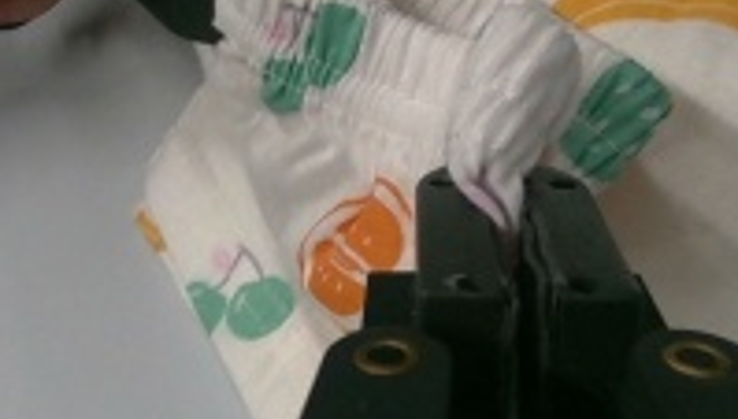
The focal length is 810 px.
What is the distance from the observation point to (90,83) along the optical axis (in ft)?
0.865

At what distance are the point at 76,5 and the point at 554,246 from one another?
265mm

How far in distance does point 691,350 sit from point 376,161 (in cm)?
6.9

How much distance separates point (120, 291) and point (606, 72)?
0.139 m

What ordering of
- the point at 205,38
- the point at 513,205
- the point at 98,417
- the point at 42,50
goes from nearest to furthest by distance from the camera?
1. the point at 513,205
2. the point at 205,38
3. the point at 98,417
4. the point at 42,50

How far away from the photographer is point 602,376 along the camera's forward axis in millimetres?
74

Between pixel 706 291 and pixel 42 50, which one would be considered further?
pixel 42 50

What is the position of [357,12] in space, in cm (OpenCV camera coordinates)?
(-0.1, -3.0, 12.0)

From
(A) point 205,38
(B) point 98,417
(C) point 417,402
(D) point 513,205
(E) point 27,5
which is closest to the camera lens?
(C) point 417,402

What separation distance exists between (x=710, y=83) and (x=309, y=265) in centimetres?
6.9

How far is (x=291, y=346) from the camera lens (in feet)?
0.469

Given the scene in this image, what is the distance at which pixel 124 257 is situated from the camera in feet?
0.690

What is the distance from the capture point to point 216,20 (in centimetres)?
15.2

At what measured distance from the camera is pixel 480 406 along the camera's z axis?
0.077 m

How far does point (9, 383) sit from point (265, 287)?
9.3 centimetres

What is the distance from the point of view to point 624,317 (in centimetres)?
7.3

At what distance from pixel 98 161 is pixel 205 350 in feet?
0.281

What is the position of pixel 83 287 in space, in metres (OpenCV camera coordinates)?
(-0.073, 0.020, 0.213)

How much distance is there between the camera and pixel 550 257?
0.262 ft

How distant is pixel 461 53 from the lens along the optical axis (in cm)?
11.1

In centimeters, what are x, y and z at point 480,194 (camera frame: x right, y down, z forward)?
(1.3, -0.2, 9.6)

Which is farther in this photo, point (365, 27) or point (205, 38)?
point (205, 38)

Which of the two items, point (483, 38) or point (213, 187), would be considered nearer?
point (483, 38)
